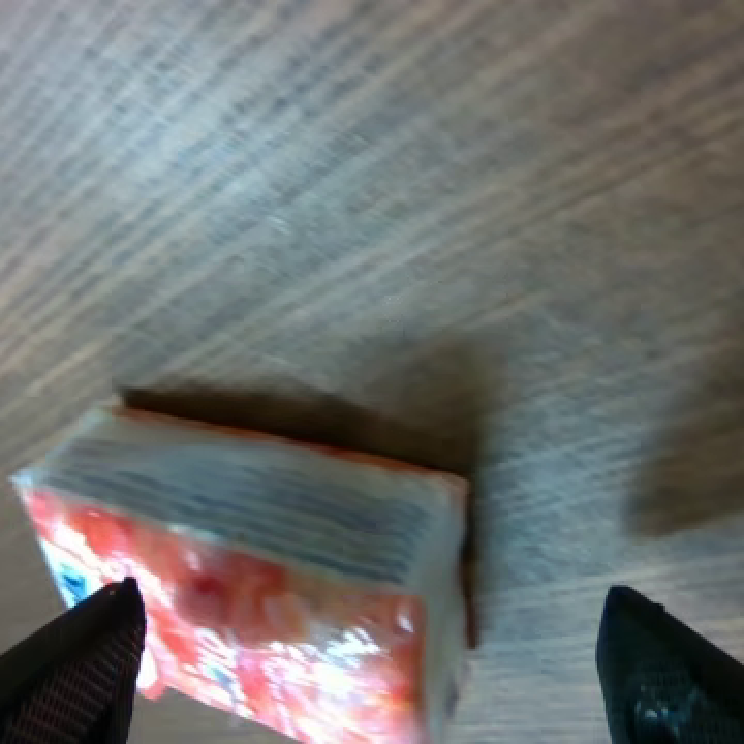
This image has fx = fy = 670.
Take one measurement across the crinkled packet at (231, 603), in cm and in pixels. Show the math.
Real size ≈ 4.4 cm
Edge pixels: (211, 703), (265, 436)
Size in the image = √((265 - 211)² + (703 - 436)²) = 272 px
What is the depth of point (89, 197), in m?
0.110
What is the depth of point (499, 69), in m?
0.077
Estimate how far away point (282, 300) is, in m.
0.105
